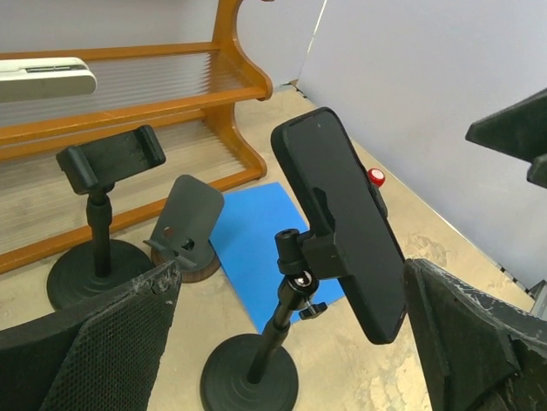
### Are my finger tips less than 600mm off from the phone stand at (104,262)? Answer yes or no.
Yes

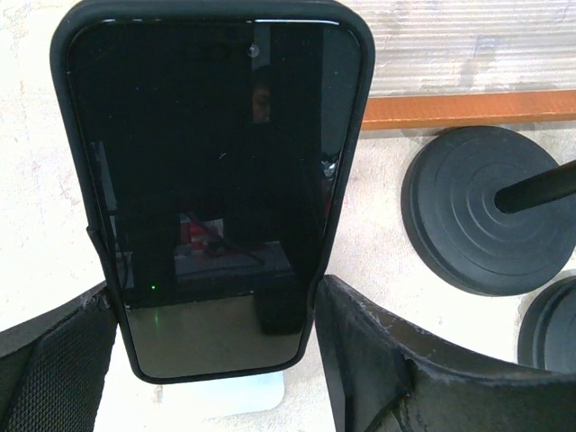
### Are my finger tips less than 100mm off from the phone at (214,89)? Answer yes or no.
Yes

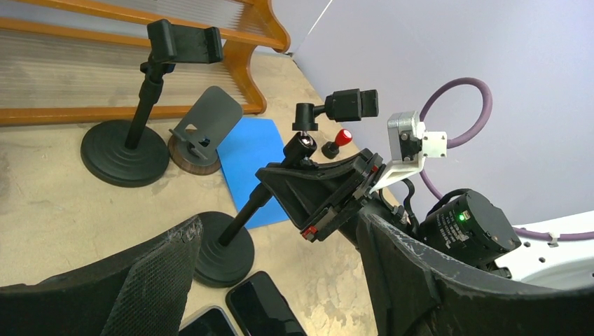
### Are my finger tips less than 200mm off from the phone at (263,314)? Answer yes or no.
No

